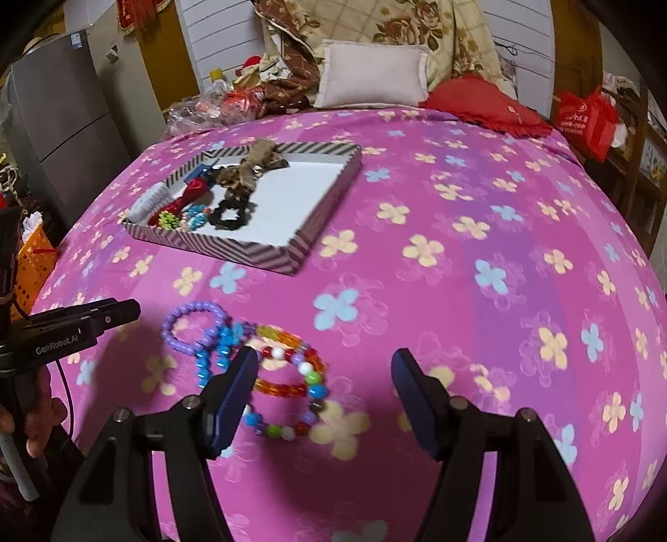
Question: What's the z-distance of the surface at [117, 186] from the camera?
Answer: 58.5 centimetres

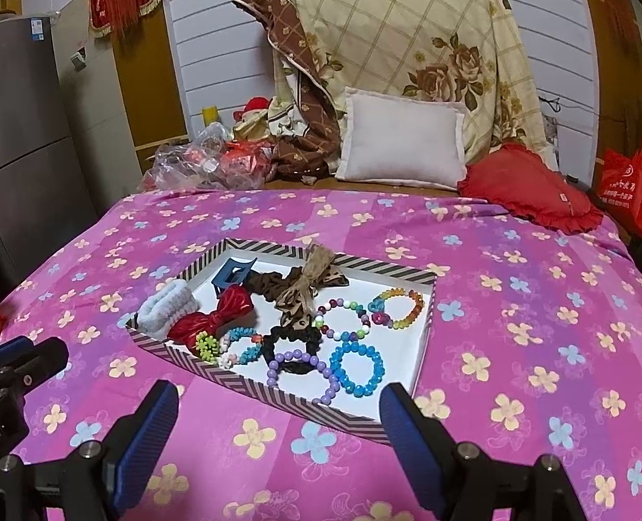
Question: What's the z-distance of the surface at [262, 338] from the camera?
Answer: 34.0 centimetres

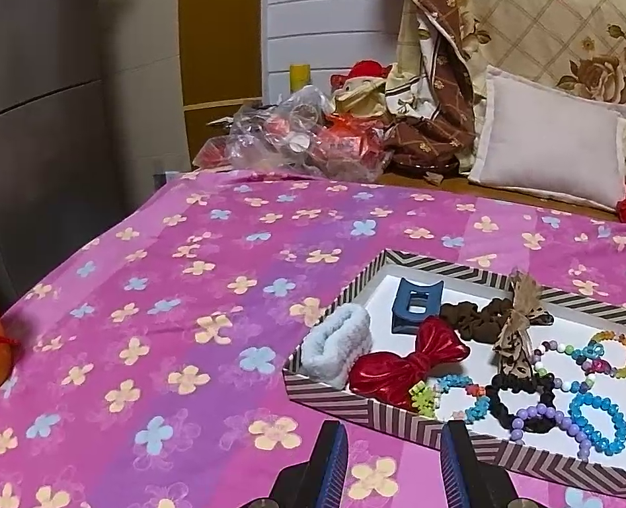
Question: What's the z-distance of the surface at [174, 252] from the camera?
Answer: 62.6 centimetres

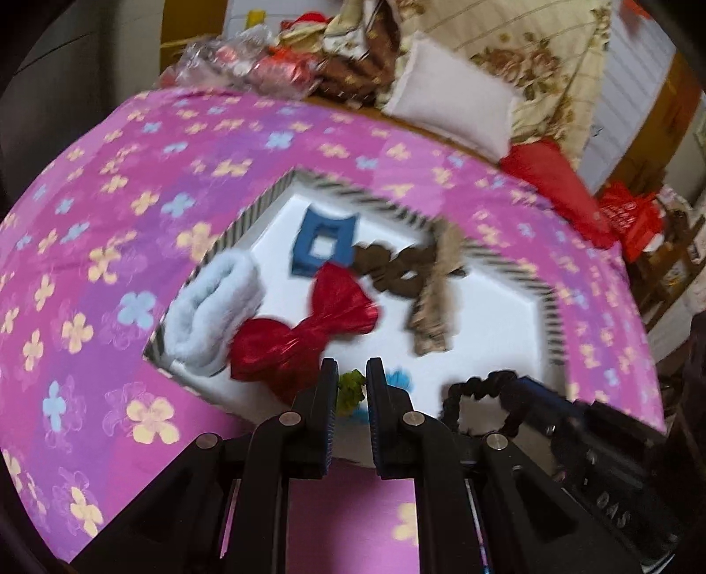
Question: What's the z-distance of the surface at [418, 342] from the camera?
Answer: 20.9 centimetres

